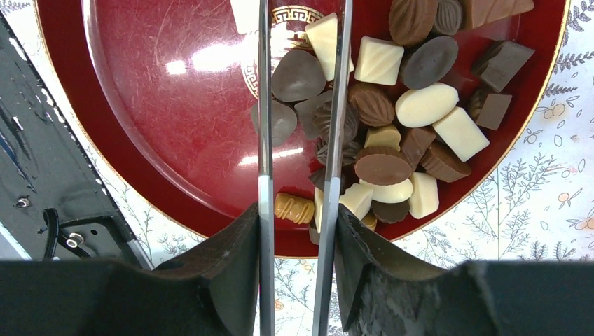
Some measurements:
In this image, how far are the gripper's fingertips from the red plate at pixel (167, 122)? 137 mm
Work out how far left or right the chocolate at pixel (506, 56) is from the claw. right: 117 mm
How far from the camera would you say the chocolate at pixel (506, 56) is? 170 mm
